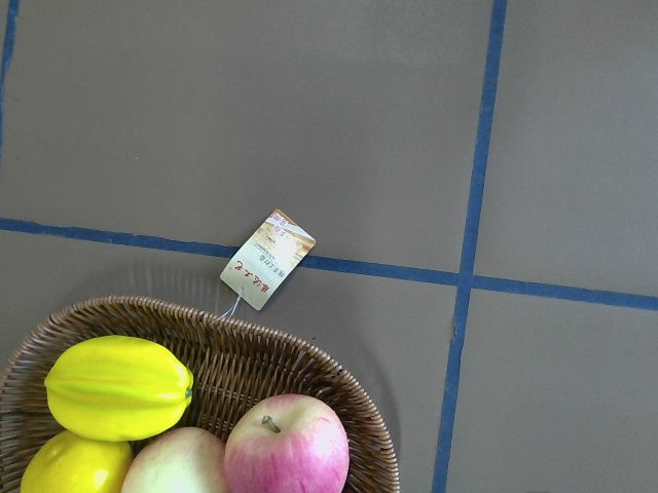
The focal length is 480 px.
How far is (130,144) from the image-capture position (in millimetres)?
391

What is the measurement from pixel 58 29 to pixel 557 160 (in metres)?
0.417

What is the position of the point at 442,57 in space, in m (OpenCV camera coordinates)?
(0.085, -0.143, 0.361)

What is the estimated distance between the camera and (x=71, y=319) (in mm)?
353

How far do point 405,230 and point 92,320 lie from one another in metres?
0.248

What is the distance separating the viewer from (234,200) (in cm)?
38.1

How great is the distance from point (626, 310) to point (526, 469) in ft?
0.461

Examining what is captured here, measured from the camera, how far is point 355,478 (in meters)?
0.359

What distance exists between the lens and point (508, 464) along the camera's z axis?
1.182 ft

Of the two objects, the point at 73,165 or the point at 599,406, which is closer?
the point at 599,406

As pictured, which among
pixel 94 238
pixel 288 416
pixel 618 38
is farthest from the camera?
pixel 94 238

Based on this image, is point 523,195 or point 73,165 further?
point 73,165

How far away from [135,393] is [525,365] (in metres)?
0.282

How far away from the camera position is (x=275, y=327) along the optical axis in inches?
14.89

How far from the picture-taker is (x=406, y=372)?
1.204 feet

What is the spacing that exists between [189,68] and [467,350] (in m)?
0.314

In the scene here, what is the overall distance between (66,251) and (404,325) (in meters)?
0.286

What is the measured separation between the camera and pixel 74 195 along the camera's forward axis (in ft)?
1.304

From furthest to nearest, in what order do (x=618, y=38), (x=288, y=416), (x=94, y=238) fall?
(x=94, y=238) > (x=618, y=38) > (x=288, y=416)

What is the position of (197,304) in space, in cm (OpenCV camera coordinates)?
(-10.7, 4.8, 38.5)

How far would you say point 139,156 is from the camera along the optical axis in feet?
1.281

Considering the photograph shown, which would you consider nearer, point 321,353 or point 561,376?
point 321,353

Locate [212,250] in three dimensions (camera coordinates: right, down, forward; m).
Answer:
(-0.095, 0.004, 0.383)
